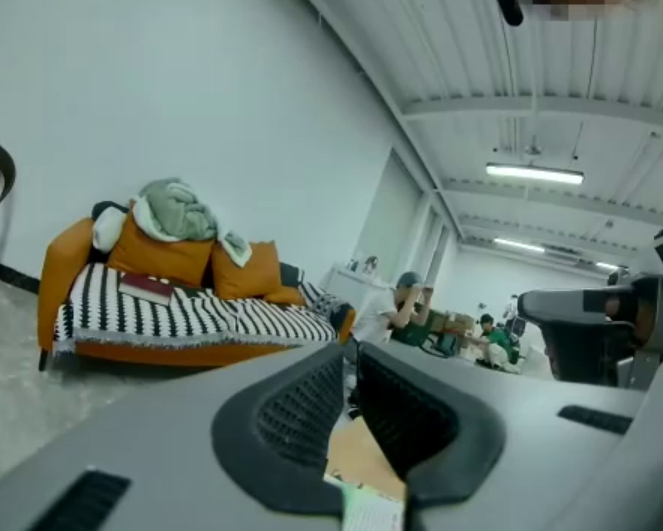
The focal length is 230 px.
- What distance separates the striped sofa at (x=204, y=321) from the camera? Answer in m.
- About 0.98 m.
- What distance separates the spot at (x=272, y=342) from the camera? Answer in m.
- About 1.21 m.
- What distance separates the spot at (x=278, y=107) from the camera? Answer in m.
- About 1.49 m.
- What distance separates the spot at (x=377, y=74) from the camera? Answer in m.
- About 1.79 m.
